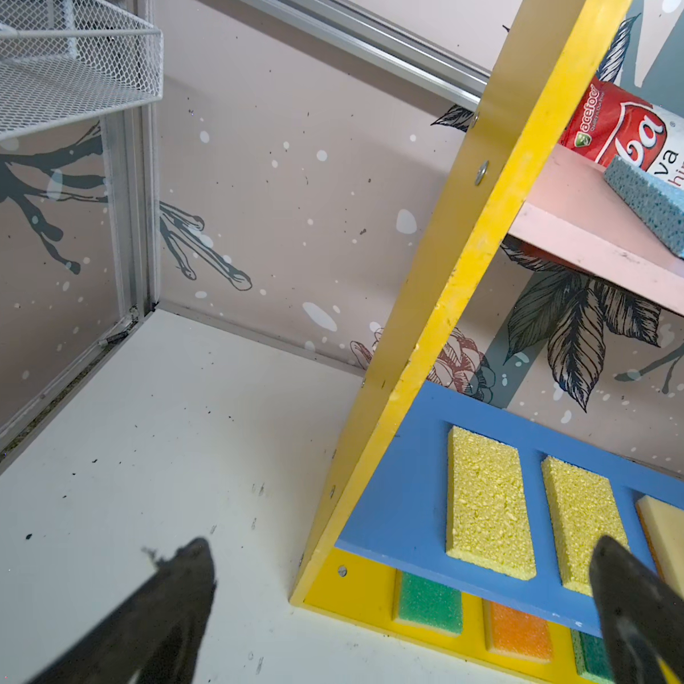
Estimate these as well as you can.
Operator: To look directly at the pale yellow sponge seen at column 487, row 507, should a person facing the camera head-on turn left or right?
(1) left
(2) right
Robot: (1) left
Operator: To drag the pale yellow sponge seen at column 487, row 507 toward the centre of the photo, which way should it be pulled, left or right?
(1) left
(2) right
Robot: (1) left
